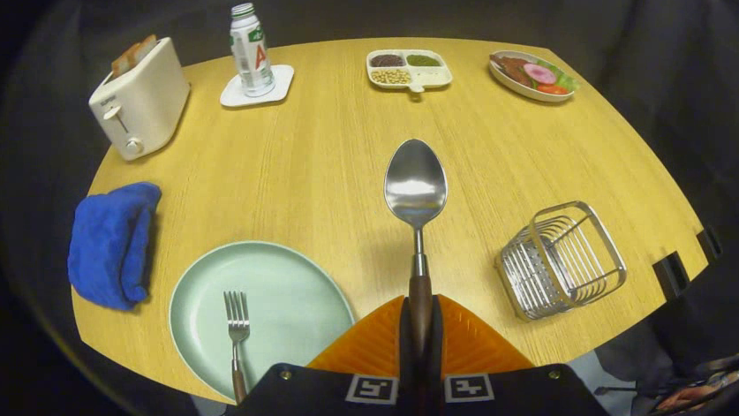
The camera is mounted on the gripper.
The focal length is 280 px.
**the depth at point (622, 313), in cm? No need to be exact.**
22 centimeters.

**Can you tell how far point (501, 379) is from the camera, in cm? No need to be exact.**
6 centimeters.

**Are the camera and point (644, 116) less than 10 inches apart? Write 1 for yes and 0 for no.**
0

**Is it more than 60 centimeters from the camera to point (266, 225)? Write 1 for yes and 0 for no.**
0

